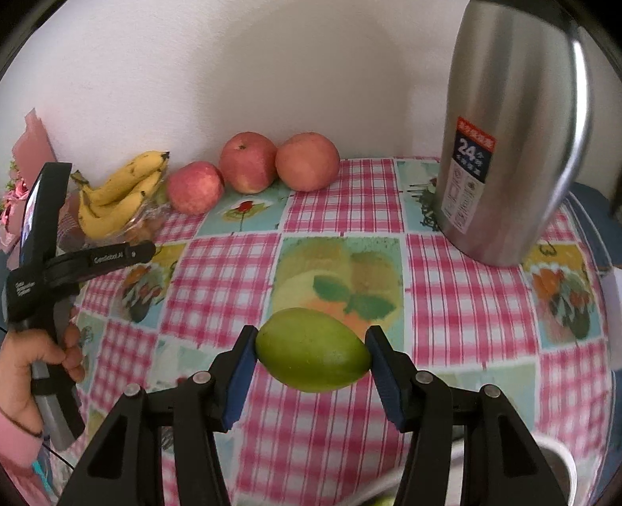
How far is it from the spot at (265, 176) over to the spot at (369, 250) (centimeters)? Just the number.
15.5

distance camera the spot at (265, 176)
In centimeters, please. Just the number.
28.0

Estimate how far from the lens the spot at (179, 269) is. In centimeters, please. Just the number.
25.5

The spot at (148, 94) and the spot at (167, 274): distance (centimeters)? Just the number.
26.1

